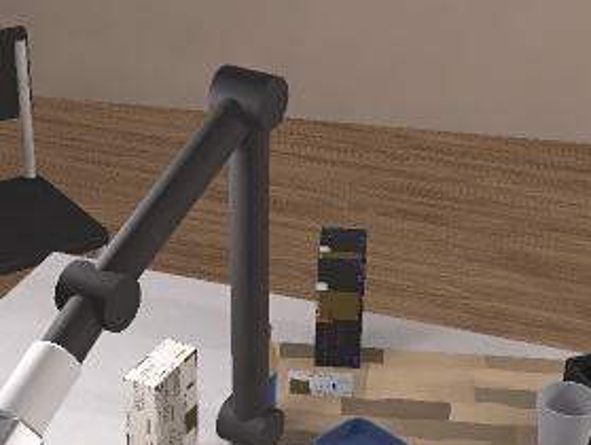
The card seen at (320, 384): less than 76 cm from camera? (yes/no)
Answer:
no
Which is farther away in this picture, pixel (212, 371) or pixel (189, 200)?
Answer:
Pixel (212, 371) is further.
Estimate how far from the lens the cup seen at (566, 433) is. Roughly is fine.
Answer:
About 143 cm from the camera.
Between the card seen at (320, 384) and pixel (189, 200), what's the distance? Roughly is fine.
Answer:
The distance is about 57 cm.
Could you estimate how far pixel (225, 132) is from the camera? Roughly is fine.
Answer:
111 cm.
